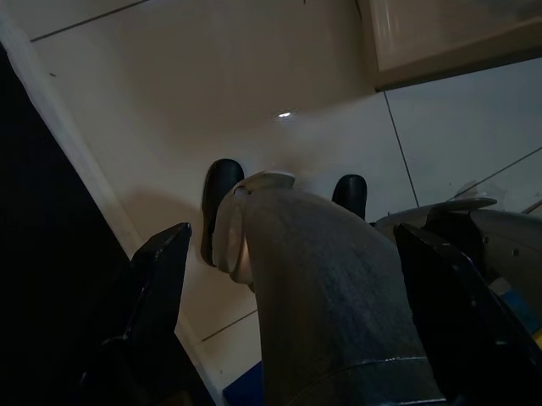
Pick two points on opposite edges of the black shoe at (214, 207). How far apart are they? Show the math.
Actual size ≈ 17.0 cm
Opposite edges: (200, 250), (230, 160)
Size in the image = √((230 - 200)² + (250 - 160)²) = 95 px
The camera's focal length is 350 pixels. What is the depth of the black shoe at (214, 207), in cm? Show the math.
Distance = focal length · actual size / size in the image = 350 · 17.0 / 95 = 62.6 cm
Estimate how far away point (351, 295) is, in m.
0.122
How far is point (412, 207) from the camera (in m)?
0.711
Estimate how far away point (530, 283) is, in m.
0.278
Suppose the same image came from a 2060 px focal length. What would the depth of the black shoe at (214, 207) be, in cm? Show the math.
Distance = focal length · actual size / size in the image = 2060 · 17.0 / 95 = 368.6 cm
